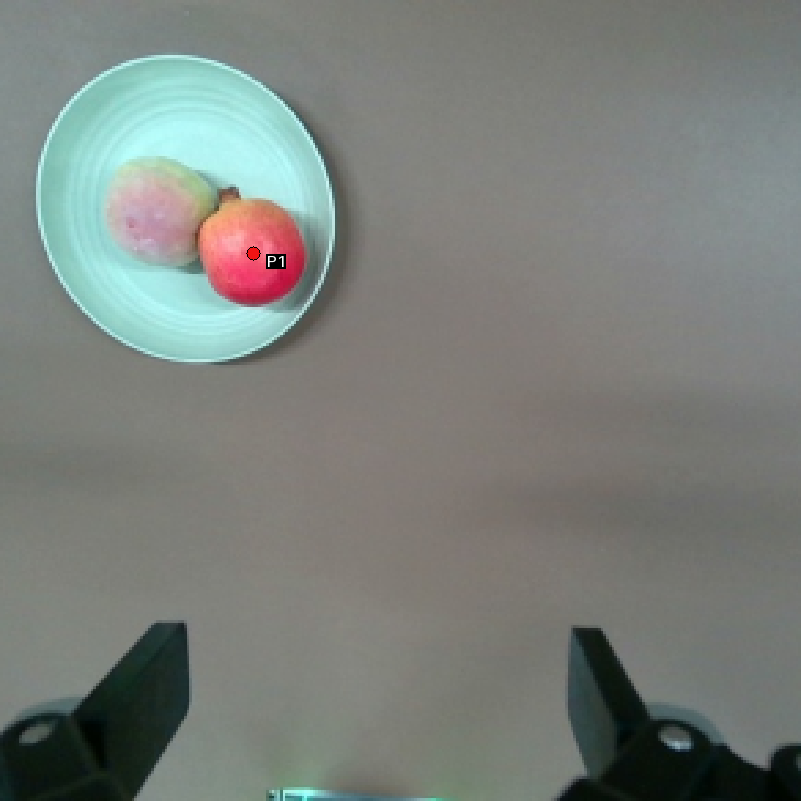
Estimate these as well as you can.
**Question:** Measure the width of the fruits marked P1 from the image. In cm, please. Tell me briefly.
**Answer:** Approximately 7.3 cm.

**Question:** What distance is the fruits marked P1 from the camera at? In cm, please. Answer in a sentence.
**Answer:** It's 45.4 cm away.

